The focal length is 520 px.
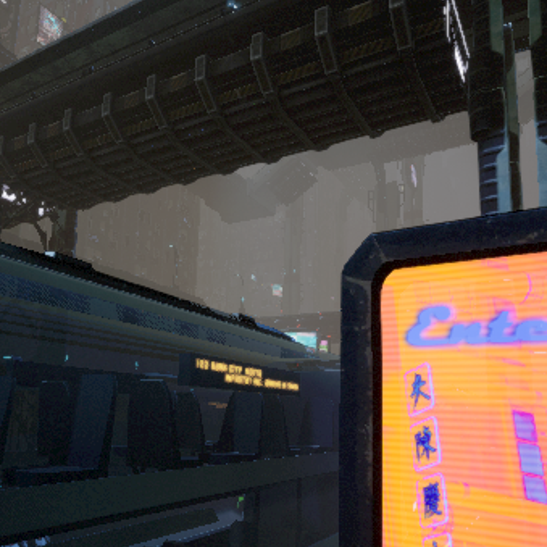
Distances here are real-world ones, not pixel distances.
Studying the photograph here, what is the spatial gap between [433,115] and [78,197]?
10.0 meters

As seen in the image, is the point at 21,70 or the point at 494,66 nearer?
the point at 494,66

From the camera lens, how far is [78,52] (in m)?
12.4

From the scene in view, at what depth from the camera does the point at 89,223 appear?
47.4 m

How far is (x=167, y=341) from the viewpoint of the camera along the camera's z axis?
130ft

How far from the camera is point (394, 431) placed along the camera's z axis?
8.05ft

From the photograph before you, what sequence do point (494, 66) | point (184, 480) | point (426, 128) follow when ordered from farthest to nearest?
1. point (426, 128)
2. point (494, 66)
3. point (184, 480)

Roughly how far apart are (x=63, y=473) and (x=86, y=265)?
1930 millimetres

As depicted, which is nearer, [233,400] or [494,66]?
[233,400]

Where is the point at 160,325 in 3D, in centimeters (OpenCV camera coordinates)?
(-122, 58, 548)

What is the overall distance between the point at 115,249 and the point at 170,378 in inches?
1551

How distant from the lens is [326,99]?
35.1ft

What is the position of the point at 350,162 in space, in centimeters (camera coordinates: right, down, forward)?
(767, -1080, 5326)

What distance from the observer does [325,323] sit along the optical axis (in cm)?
4108

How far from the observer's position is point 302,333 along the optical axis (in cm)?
3233

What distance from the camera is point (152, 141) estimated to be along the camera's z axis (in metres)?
12.4

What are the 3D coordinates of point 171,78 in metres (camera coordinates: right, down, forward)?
(-2.18, -4.08, 11.48)

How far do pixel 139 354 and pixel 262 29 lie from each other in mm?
30200

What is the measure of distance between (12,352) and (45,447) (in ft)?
88.4

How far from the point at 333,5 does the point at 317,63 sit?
1.00 meters

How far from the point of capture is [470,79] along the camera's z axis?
28.0ft

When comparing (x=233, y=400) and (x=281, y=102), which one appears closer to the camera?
(x=233, y=400)

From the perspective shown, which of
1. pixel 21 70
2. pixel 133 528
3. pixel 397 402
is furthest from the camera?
pixel 21 70
